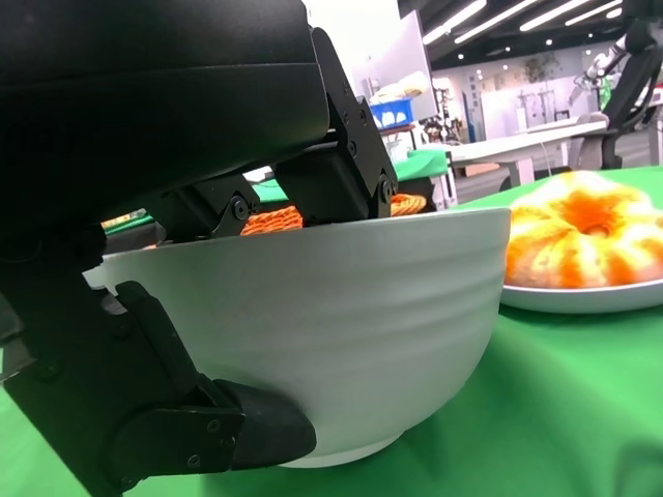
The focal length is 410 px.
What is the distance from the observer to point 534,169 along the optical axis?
1.42 meters

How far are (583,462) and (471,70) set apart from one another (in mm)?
5962

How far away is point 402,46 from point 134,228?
1111 millimetres

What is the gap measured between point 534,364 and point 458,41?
590.5 cm

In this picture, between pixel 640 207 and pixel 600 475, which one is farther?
pixel 640 207

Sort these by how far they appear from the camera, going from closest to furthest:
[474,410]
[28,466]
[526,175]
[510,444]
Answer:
[510,444] → [474,410] → [28,466] → [526,175]

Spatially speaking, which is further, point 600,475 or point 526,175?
point 526,175

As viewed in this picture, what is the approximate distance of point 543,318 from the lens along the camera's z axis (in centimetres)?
27.1

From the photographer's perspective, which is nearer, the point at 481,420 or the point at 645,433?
the point at 645,433

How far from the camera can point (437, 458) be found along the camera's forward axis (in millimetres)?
177

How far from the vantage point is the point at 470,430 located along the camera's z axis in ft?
0.61

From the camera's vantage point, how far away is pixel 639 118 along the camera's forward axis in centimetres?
183.1

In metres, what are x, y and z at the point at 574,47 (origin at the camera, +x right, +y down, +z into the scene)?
(3.048, -2.629, 5.186)

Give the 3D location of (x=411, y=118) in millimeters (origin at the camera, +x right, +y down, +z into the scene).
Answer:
(213, -384, 1184)

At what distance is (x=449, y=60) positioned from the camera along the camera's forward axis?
17.479 feet

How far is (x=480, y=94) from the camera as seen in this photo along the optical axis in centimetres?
534.2

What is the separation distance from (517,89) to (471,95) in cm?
59.4

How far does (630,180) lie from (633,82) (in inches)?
65.72

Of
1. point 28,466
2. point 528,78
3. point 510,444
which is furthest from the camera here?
point 528,78

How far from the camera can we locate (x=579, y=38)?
5.17 meters

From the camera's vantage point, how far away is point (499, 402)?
0.649ft

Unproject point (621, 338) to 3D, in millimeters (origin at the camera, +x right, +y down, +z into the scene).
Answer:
(161, 50, 229)

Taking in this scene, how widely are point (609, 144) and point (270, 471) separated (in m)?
2.08
